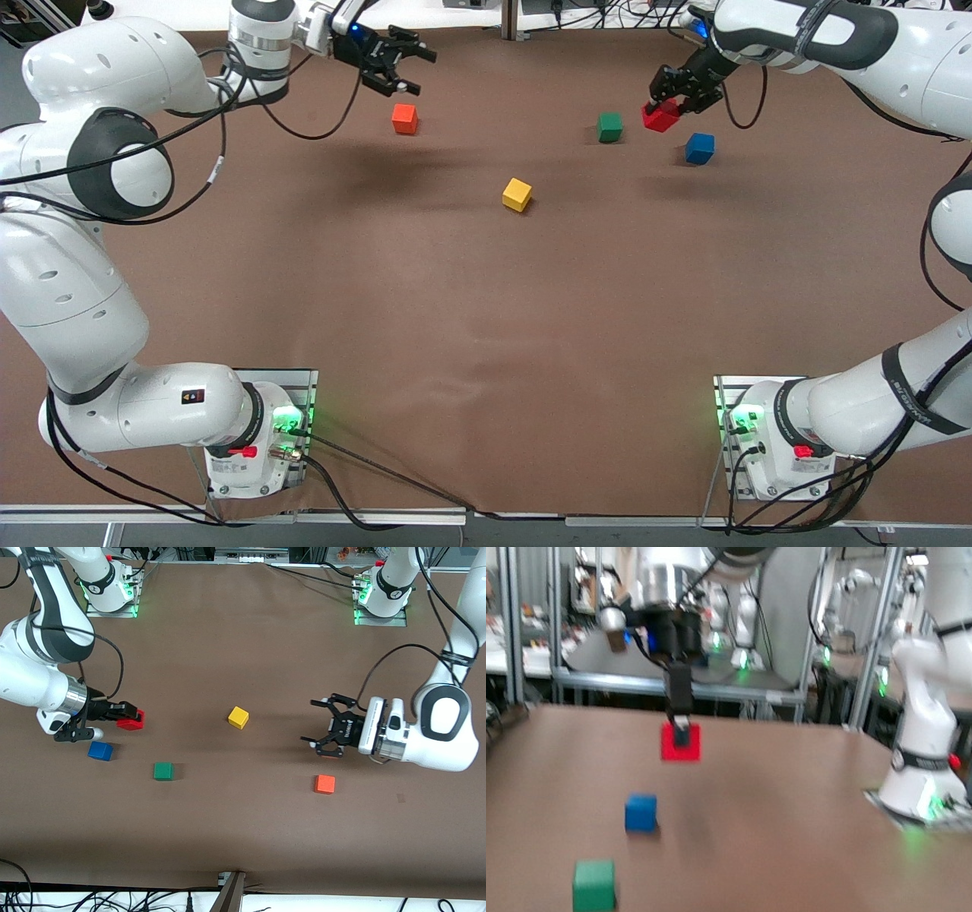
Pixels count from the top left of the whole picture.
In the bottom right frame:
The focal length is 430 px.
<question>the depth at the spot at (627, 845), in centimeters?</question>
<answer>About 73 centimeters</answer>
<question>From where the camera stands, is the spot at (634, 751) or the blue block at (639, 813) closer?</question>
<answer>The blue block at (639, 813)</answer>
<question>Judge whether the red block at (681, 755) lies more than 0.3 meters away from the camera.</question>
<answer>Yes</answer>
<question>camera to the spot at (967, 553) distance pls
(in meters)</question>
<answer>About 0.74 meters</answer>
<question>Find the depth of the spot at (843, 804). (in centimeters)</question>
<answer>About 98 centimeters</answer>
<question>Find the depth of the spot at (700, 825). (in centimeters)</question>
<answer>About 82 centimeters</answer>
